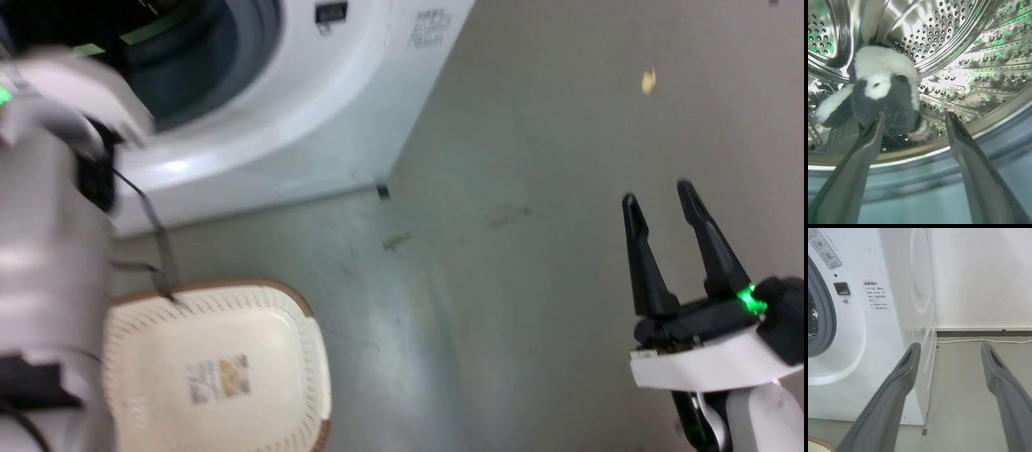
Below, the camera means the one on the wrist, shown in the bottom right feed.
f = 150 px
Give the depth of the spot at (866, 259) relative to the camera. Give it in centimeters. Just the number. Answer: 22.7
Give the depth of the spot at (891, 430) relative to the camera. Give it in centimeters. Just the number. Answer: 6.6
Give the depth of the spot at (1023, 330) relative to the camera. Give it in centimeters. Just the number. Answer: 77.1
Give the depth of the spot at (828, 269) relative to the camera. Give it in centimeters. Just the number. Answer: 26.9
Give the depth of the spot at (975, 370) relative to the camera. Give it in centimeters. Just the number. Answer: 68.7
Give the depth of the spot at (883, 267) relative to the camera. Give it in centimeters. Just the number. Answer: 22.9
